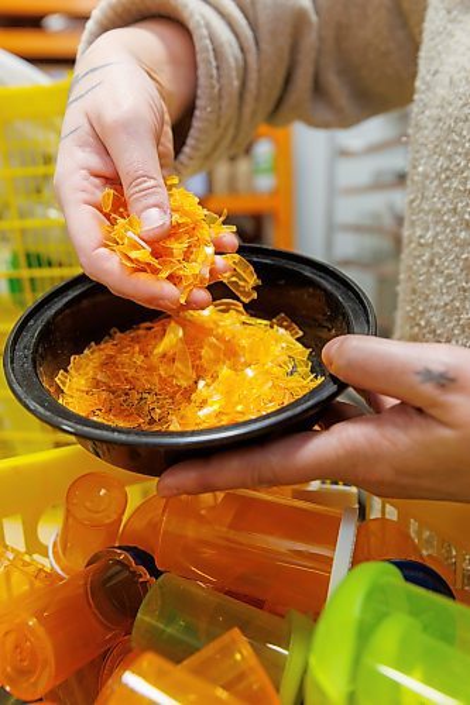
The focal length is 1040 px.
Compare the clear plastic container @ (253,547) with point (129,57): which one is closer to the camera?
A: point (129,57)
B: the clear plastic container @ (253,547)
B
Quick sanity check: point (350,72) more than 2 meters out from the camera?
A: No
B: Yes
A
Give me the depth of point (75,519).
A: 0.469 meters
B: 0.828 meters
A
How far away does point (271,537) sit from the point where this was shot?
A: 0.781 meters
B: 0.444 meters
B
